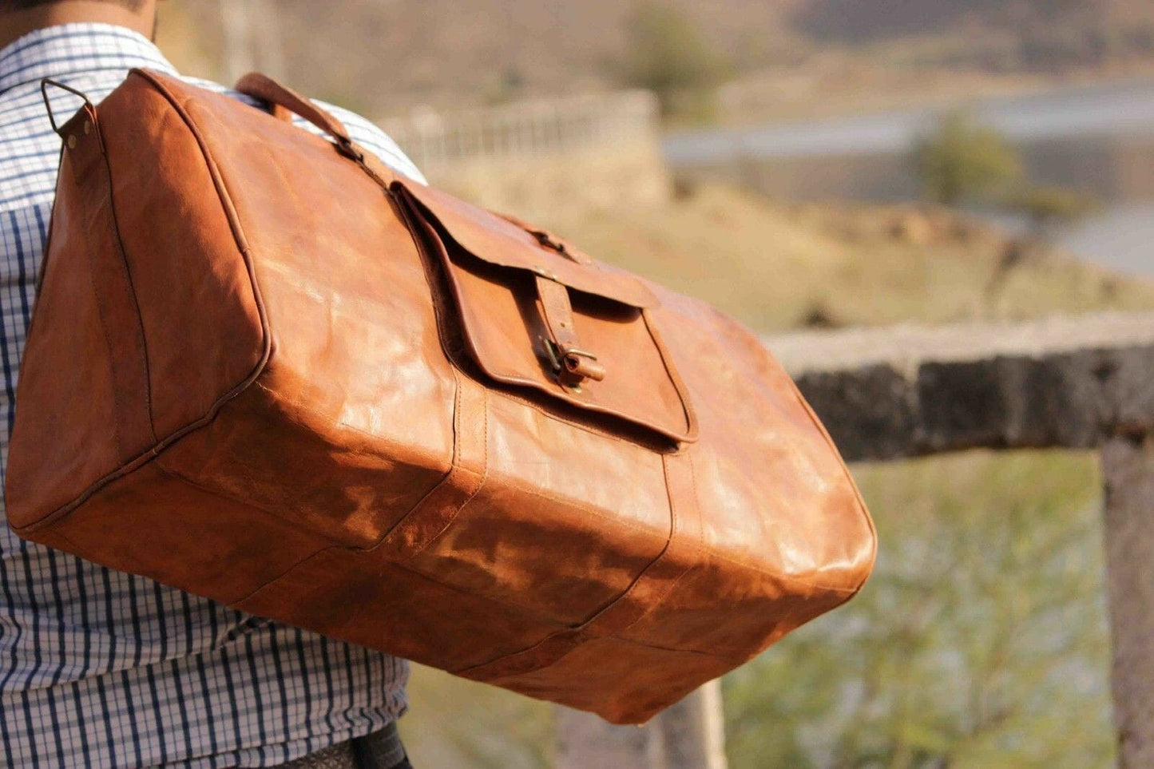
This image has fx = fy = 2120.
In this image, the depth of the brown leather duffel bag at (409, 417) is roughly 1.18 m.
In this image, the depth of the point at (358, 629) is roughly 1.30 m.
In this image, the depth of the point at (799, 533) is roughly 1.42 m.
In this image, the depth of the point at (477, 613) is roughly 1.30 m.
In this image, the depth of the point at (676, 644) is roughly 1.41 m.
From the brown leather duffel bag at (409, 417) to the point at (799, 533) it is 0.35 m.
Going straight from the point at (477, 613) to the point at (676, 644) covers 0.17 m.
